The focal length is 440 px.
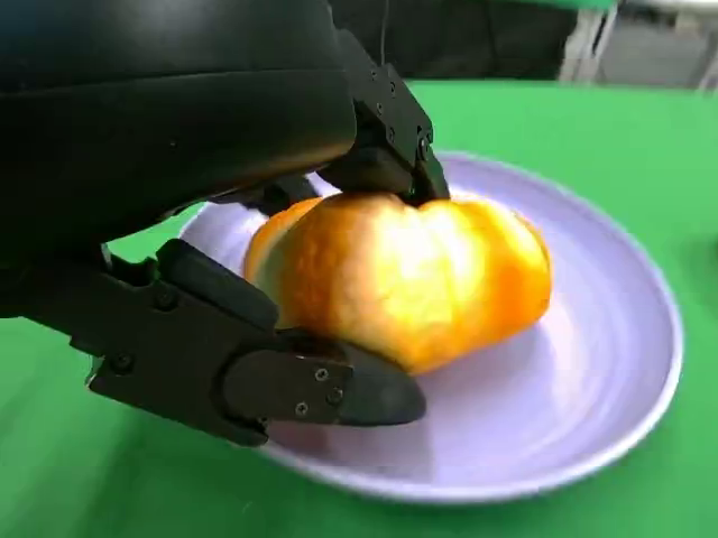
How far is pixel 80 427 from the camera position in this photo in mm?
138

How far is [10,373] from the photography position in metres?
0.15

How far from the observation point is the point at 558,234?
8.67 inches

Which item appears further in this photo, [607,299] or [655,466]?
[607,299]

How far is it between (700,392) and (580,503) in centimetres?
7.4

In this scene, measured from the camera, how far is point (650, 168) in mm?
316

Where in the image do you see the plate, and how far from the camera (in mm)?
(606,392), 152 mm

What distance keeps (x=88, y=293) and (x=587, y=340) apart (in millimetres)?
170

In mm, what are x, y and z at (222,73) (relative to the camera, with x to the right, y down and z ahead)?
(-21, -29, 64)

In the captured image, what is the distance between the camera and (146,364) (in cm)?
7.8

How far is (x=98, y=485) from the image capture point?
0.410ft

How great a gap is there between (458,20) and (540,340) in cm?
87.5

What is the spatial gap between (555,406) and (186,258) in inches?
5.07

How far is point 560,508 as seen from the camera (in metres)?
0.13

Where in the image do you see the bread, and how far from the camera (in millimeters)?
(406,279), 122 millimeters

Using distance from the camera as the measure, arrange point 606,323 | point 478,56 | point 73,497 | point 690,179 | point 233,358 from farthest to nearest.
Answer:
point 478,56
point 690,179
point 606,323
point 73,497
point 233,358

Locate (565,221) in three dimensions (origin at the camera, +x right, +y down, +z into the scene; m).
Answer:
(0.101, -0.025, 0.221)

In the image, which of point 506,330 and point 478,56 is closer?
point 506,330

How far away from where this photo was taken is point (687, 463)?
14.0cm
